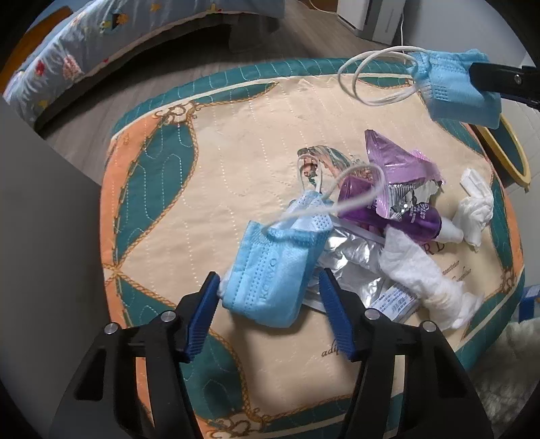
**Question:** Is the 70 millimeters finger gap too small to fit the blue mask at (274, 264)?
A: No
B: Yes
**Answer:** A: No

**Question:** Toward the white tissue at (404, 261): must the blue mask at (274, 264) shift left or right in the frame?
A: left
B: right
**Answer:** B: right

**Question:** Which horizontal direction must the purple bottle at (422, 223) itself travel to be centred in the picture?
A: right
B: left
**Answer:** B: left

